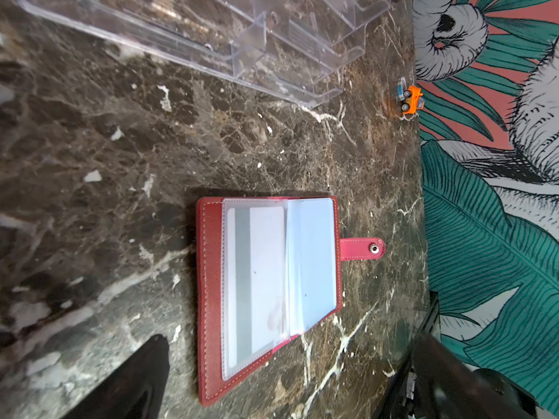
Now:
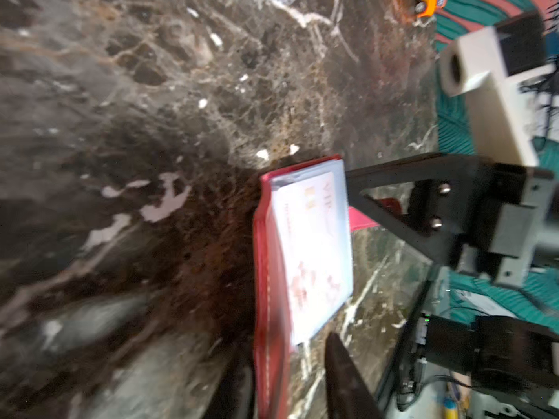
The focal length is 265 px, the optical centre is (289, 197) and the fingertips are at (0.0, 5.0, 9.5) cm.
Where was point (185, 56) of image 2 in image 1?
[253, 138]
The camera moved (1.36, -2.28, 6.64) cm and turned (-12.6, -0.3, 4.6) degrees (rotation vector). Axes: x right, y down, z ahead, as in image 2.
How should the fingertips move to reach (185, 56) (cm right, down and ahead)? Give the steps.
Match in image 1: (253, 138)
Lens distortion: small
Corrected for the turn = (253, 138) rotated by (12.6, 0.3, -4.6) degrees = (244, 76)
Shift in x = 244 - 185 = 59 px
Pixels from centre = 244 - 289 = -45 px
Depth = (focal length · move right - pixels from centre · move ahead) / shift = (265 · 1.36 - (-45) · 6.64) / 59 = (360.4 - (-298.8)) / 59 = 659.2 / 59 = 11.2 cm
Right of the camera ≈ -4.4 cm
Down from the camera ≈ -5.6 cm
From the fingertips = (right, down, depth) - fingertips = (-4.4, -5.6, 11.2) - (0.0, 5.0, 9.5) = (-4.4, -10.6, 1.7) cm
Is that point where the fingertips would close? no
